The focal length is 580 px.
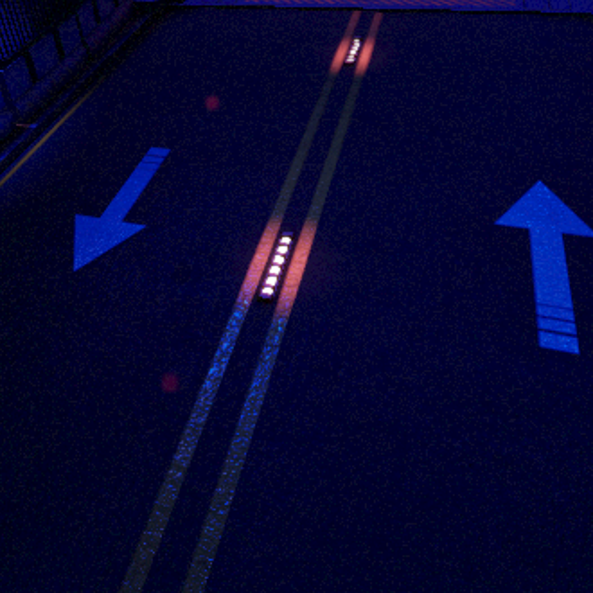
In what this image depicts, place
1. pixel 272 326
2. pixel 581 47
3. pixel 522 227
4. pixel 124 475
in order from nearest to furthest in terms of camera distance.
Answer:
1. pixel 124 475
2. pixel 272 326
3. pixel 522 227
4. pixel 581 47

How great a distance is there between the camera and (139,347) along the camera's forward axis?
6.39 m

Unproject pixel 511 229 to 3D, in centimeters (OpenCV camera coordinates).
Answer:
(263, -91, 779)

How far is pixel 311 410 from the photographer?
5.96 m

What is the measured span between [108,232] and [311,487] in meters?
4.34

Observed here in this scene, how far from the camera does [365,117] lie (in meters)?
9.64

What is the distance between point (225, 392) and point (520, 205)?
471 cm

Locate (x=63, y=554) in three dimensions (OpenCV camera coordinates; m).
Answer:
(-2.00, 2.18, 4.94)

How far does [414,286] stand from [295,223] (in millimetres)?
1762

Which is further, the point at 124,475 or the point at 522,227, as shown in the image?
the point at 522,227

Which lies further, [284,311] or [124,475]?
[284,311]

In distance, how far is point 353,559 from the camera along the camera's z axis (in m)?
5.08

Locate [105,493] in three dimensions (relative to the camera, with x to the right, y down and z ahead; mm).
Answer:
(-1773, 1779, 5297)

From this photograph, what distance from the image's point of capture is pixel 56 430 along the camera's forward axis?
5.68 meters

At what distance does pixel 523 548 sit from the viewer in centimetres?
523

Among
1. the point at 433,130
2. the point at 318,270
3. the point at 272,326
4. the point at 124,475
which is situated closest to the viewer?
the point at 124,475

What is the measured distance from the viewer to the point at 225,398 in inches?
236

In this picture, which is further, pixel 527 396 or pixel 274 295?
pixel 274 295

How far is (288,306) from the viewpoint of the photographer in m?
6.85

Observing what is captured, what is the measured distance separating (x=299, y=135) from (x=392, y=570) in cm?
642

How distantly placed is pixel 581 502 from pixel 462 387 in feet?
4.16

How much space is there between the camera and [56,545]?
16.3 feet

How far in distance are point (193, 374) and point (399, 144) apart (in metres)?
5.09
